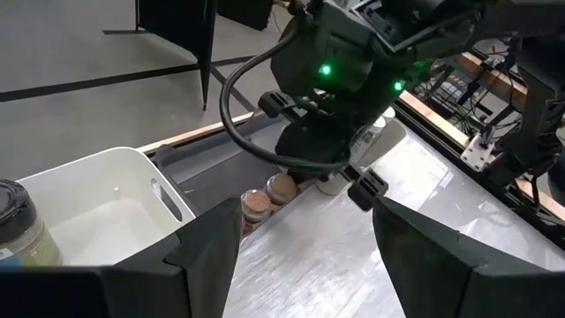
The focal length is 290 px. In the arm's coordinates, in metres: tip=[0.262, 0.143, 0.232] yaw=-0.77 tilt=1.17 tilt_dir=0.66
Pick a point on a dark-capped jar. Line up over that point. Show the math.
Dark-capped jar: pixel (18, 224)
Spot straight below the gripper: below the image
Offset right in the image ≈ -0.163 m
Offset up in the image ≈ 0.046 m
Image right, in the arm's axes = (cos(yaw), sin(yaw)) = (cos(-0.77), sin(-0.77)) = (0.718, -0.696)
Image up, in the arm's axes = (-sin(yaw), cos(yaw)) = (0.696, 0.718)
Move = offset right × image right + offset up × image up = -0.163 × (0.718, -0.696) + 0.046 × (0.696, 0.718) = (-0.085, 0.146) m
Goal = tip + move = (0.262, 0.143) + (-0.085, 0.146) = (0.177, 0.289) m
Distance to move = √((-0.085)² + 0.146²) = 0.169 m
Lined up before the move (within 0.02 m)? 0.169 ≥ 0.02, so no
